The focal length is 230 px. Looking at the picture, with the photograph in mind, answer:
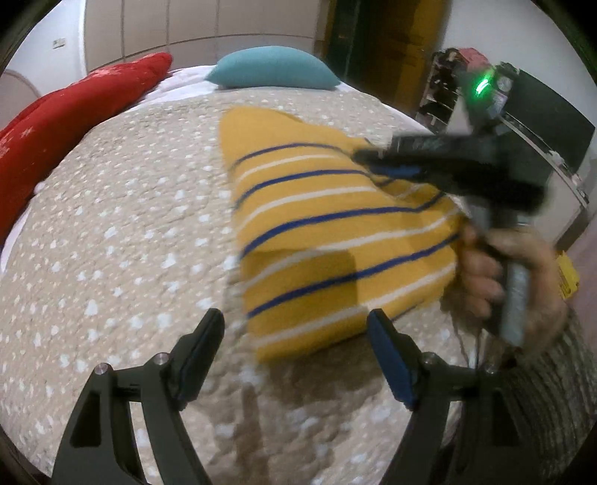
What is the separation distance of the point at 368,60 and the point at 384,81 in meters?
0.54

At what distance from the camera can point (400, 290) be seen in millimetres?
153

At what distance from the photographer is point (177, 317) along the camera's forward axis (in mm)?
164

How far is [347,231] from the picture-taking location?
16.1cm

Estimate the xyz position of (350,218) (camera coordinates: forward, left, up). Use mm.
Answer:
(167, -41, 24)

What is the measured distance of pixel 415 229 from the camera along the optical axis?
183 millimetres

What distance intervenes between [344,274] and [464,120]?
195.8 cm

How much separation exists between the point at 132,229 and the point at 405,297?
276 millimetres

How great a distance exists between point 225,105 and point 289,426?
22.69 inches

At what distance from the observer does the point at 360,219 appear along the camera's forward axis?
16.8 centimetres

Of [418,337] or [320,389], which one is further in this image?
[418,337]

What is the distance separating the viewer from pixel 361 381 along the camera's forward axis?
0.496 ft

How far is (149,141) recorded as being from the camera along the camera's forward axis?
1.100 ft

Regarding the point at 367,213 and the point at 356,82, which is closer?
the point at 367,213

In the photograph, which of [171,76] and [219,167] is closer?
[219,167]

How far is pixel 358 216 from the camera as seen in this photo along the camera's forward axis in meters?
0.17

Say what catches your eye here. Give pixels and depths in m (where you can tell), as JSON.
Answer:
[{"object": "folded yellow garment", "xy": [335, 209], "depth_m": 0.168}, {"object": "teal pillow", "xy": [272, 72], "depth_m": 0.581}, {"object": "black screen", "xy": [552, 126]}, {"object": "long red cushion", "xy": [67, 123]}]

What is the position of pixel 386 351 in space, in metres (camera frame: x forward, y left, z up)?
(0.089, -0.040, -0.044)
